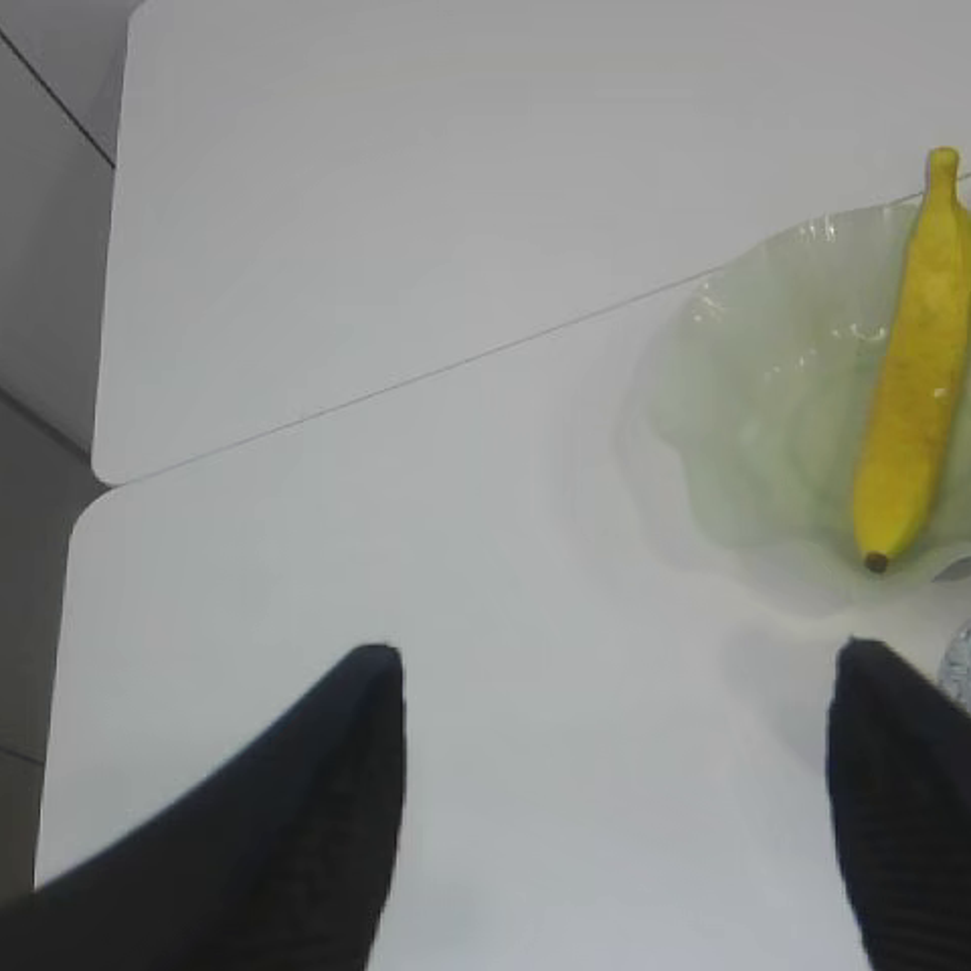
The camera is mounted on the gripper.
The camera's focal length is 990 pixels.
**How wide is the banana from the gripper's point of view (centimeters)?**
3.8 cm

**What's the straight distance from the banana at (x=915, y=367) over to the pale green plate at (x=737, y=383) (centimeters)?**
8.9 cm

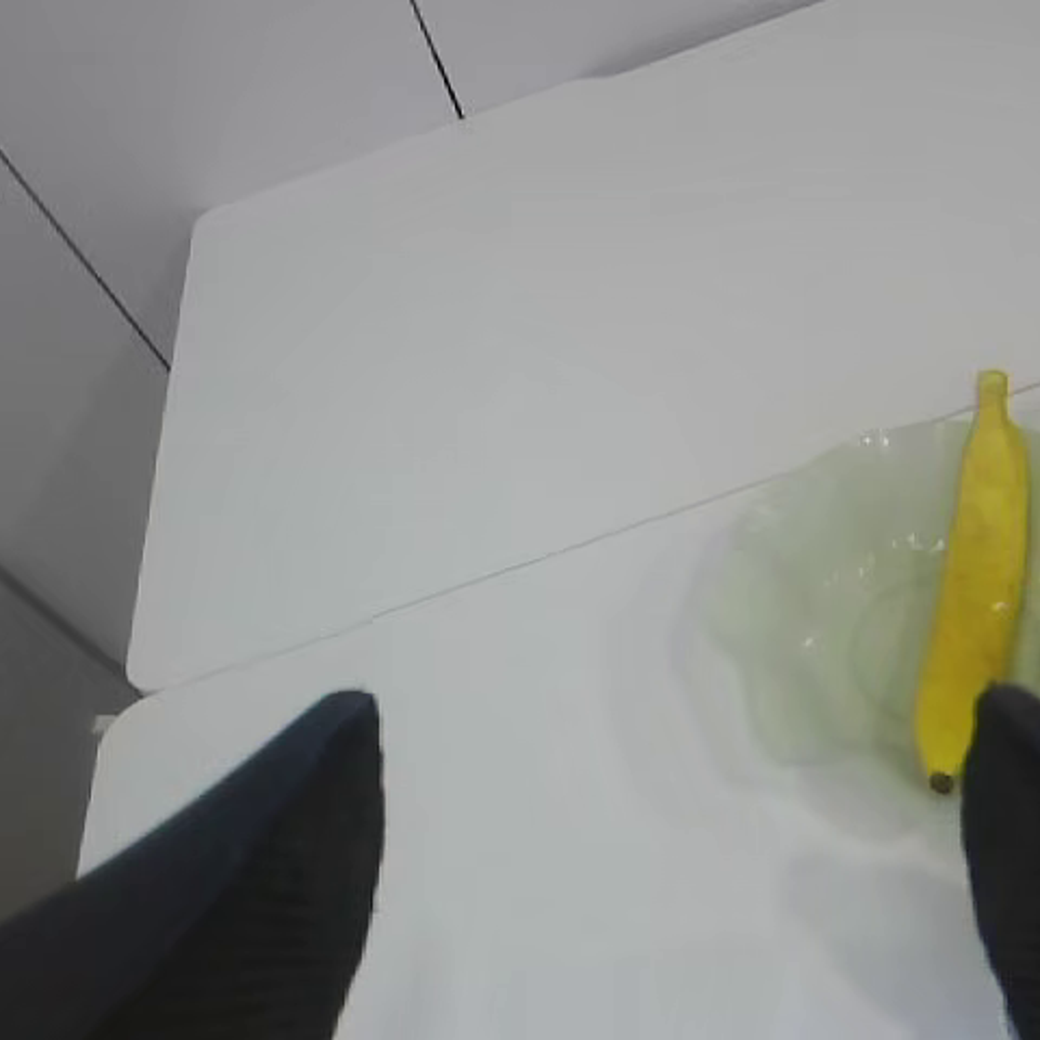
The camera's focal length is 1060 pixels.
**What's the straight distance from the banana at (x=976, y=577) over to the plate at (x=822, y=631) (centimeters)?**
8.4 cm

